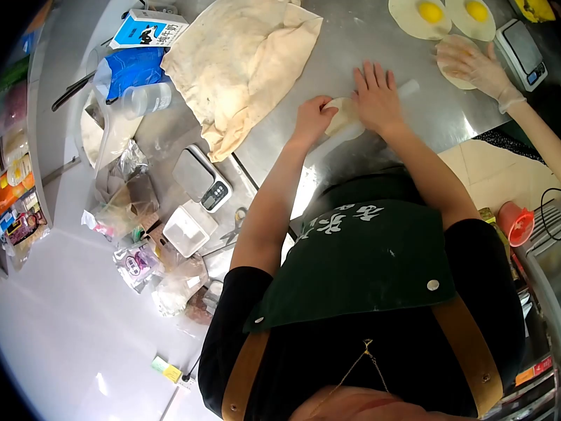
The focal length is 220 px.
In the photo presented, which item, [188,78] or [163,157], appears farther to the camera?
[163,157]

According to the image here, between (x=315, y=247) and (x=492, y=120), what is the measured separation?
1.753 ft

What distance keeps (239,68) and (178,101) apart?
0.733ft

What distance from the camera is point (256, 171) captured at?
0.58m

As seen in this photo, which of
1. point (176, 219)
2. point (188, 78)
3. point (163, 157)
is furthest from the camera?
point (176, 219)

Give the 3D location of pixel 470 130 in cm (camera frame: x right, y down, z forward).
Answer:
(44.1, -19.5, 33.3)

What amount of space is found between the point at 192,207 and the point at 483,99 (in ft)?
2.89

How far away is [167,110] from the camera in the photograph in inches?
21.72

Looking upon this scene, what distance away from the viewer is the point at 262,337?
0.20 meters

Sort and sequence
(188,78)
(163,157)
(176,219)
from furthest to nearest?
(176,219) → (163,157) → (188,78)

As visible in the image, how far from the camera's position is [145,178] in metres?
0.73

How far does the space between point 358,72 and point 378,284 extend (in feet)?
1.32

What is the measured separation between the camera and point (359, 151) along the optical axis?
46.8 cm

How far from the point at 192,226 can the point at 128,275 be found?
1.196ft

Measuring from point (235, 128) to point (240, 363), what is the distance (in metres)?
0.50

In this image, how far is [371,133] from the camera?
441 millimetres

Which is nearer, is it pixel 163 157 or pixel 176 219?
pixel 163 157

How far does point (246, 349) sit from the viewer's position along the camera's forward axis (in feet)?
0.65

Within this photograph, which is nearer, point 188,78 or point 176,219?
point 188,78

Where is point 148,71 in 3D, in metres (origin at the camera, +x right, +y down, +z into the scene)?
(-0.388, -0.390, 0.432)

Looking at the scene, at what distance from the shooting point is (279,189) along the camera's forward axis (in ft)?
1.19

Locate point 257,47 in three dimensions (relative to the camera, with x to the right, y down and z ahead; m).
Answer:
(-0.059, -0.353, 0.368)

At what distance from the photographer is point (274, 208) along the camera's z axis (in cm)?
36.0
